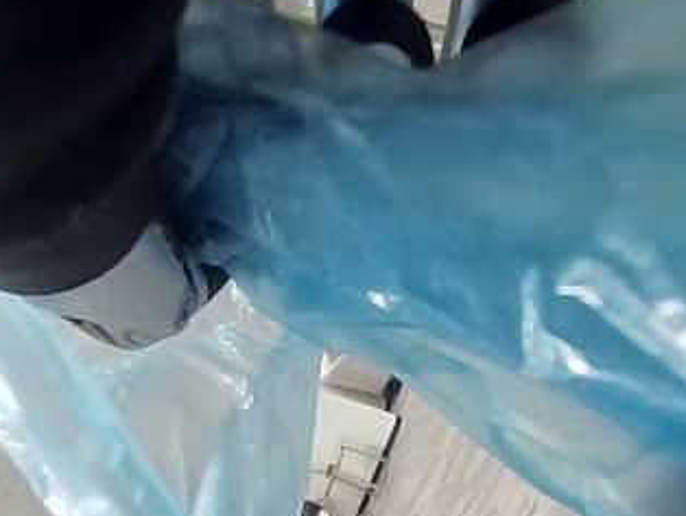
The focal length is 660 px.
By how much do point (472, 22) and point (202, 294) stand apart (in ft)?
0.18

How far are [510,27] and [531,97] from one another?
16mm

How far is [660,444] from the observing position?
0.279 ft

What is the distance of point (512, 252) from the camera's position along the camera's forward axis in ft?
0.26

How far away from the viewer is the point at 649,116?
0.268ft

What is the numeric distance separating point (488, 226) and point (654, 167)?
0.02 meters

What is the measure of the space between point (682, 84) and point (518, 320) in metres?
0.03

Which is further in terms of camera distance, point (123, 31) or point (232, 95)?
point (232, 95)

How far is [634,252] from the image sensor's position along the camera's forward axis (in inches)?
3.07

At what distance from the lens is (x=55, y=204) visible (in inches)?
2.29

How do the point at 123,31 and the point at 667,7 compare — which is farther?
the point at 667,7

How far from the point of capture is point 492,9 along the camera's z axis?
3.83 inches

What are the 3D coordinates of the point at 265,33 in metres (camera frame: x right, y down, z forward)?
(-0.010, -0.028, 0.083)

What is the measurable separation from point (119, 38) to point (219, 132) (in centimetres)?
3.0

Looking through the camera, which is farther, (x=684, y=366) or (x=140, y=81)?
(x=684, y=366)

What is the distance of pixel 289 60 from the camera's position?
82 mm

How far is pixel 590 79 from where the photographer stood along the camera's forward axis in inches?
3.28

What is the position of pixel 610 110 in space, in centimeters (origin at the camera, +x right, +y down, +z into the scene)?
(3.0, -1.7, 8.2)

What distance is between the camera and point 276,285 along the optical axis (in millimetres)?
86

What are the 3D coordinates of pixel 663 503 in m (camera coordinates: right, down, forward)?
(0.039, 0.031, 0.088)
